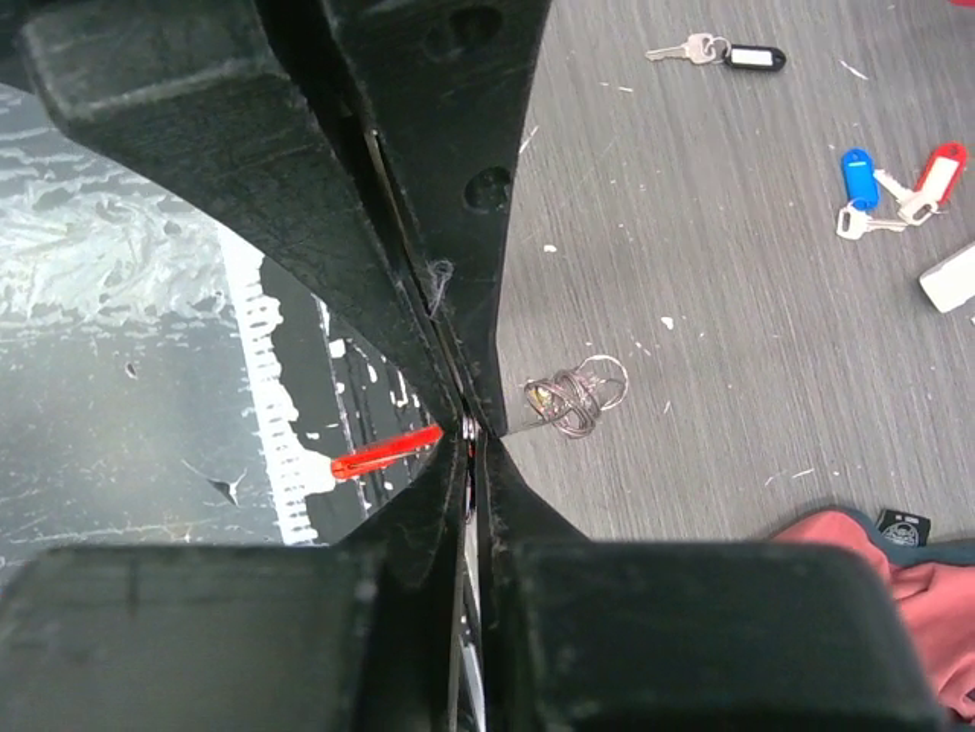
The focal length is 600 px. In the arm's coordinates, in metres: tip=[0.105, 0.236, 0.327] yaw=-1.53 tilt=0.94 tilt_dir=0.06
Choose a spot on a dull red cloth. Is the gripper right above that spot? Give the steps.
Dull red cloth: at (933, 593)
Going straight down, the gripper lands at: (470, 444)
Gap right in the image ≈ 0.030 m
Gap up in the image ≈ -0.002 m
Image right, in the arm's axes = (cos(yaw), sin(yaw)) = (cos(-1.53), sin(-1.53)) = (0.041, -0.999)
Image up, in the arm's axes = (-sin(yaw), cos(yaw)) = (0.999, 0.041)
Move = gap right × image right + gap up × image up = 0.030 × (0.041, -0.999) + (-0.002) × (0.999, 0.041) = (-0.001, -0.030) m
Target = tip + move = (0.105, 0.236) + (-0.001, -0.030) = (0.104, 0.206) m
Distance to move = √((-0.001)² + (-0.030)²) = 0.030 m
Lined up (within 0.02 m)? 0.030 ≥ 0.02, so no
